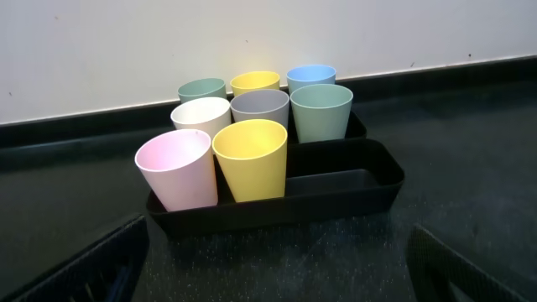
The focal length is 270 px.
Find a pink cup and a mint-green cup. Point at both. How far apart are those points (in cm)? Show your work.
Pink cup: pixel (183, 183), depth ≈ 24.8 cm
Mint-green cup: pixel (321, 101), depth ≈ 37.1 cm
Difference in the image plane ≈ 18.2 cm
Depth difference = 37.1 − 24.8 = 12.3 cm
Distance = √(difference in the image plane² + depth difference²) = √(18.2² + 12.3²) = 22.0 cm
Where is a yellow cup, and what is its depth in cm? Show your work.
Location: (250, 142)
Opposite edges: (247, 120), (257, 199)
Apparent size = √((257 − 247)² + (199 − 120)²) = 80 px
Actual size ≈ 8.6 cm
Depth = focal length × actual size ÷ apparent size = 270 × 8.6 ÷ 80 = 29.0 cm
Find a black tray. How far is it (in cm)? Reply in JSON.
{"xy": [346, 174], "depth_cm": 33.2}
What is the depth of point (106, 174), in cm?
40.4
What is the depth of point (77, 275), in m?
0.07
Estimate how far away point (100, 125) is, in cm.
49.6
